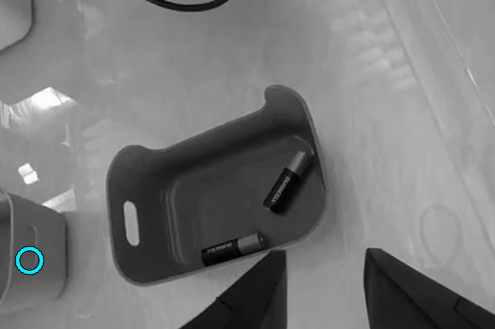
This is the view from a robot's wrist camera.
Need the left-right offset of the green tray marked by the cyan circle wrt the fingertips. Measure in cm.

left by 21.9

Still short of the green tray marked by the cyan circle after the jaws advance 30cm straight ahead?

no

